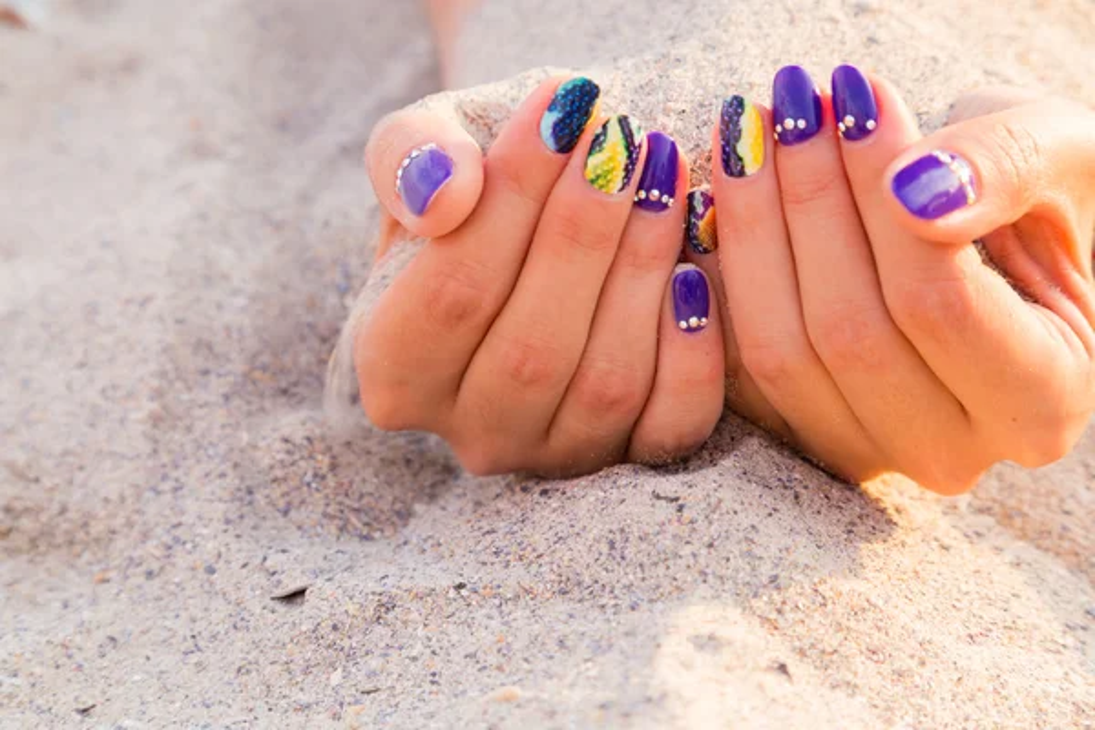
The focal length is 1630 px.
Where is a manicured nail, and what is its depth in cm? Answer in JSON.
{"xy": [935, 185], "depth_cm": 27.3}
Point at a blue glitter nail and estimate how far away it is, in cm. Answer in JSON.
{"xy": [568, 114], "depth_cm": 29.4}
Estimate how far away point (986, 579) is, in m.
0.31
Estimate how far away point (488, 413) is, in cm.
32.5
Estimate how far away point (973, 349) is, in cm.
28.7
